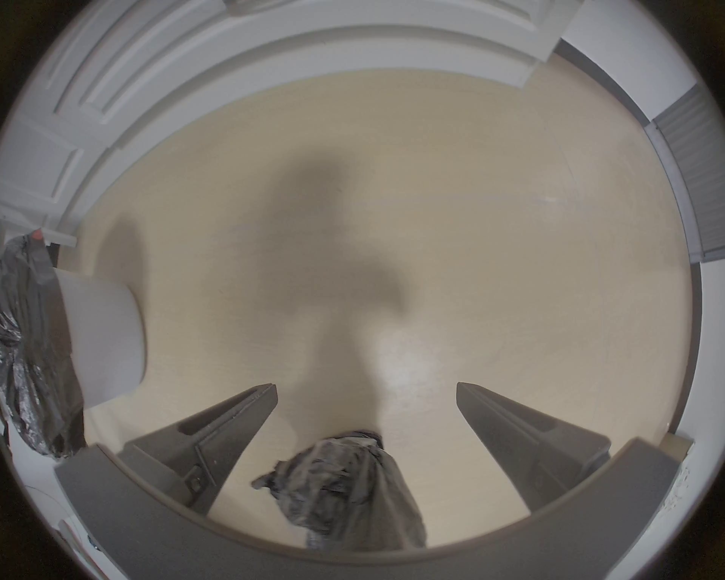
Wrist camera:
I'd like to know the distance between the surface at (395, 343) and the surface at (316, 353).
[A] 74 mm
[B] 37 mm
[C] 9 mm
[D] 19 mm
A
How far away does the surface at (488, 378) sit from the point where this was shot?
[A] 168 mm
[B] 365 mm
A
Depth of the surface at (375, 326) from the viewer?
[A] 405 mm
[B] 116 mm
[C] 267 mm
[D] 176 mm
D
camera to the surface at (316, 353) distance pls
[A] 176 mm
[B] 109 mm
A
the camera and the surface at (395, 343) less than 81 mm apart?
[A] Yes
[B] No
B
